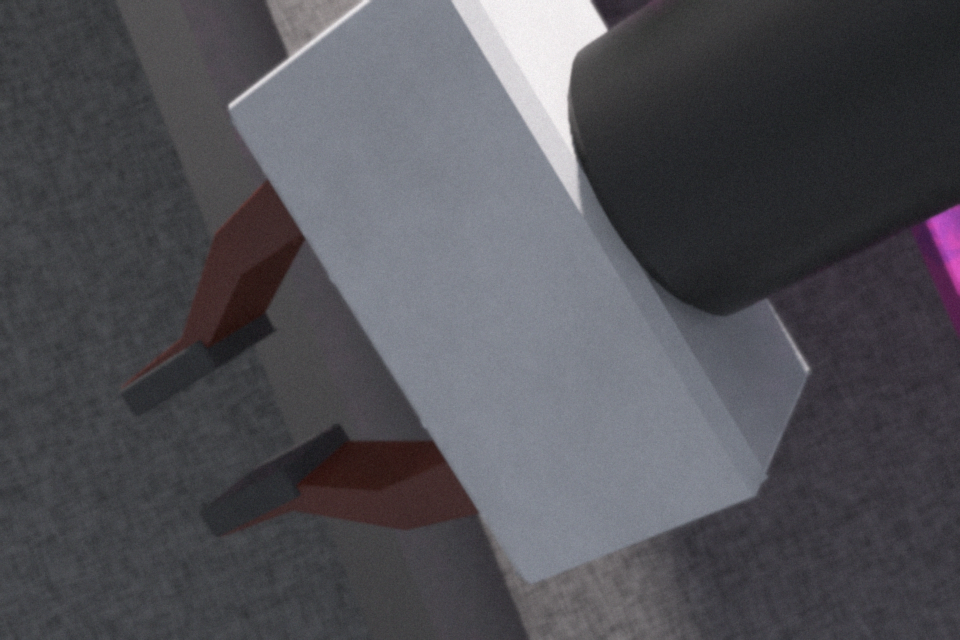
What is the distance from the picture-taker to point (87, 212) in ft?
4.192

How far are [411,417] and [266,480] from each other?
0.505 meters

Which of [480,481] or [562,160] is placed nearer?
[562,160]

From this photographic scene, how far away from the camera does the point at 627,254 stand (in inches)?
8.36

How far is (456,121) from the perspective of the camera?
21.4 centimetres

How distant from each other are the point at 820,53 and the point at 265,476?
6.15 inches

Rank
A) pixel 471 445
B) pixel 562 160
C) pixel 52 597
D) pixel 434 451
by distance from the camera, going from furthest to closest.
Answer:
1. pixel 52 597
2. pixel 434 451
3. pixel 471 445
4. pixel 562 160

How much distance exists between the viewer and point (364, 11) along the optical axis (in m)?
0.214

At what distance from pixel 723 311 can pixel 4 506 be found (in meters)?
1.177

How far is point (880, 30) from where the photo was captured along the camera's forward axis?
7.12 inches

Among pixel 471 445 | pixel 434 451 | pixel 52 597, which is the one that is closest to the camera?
pixel 471 445

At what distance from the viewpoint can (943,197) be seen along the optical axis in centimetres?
19.7

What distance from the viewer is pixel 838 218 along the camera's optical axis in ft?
0.651

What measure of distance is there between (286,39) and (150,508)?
0.504m

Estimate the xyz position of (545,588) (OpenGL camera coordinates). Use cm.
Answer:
(6.6, -27.2, -124.9)

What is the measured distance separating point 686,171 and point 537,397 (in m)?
0.052

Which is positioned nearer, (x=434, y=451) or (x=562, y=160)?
(x=562, y=160)

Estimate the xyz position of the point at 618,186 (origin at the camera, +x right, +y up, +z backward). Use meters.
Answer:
(0.023, 0.022, -0.205)

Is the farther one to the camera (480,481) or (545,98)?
(480,481)

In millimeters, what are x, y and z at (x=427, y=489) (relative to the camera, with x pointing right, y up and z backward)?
(-11, -36, -260)

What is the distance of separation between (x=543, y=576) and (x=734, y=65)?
105mm

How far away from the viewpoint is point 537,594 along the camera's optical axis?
4.096 ft

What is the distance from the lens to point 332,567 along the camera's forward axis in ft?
4.103
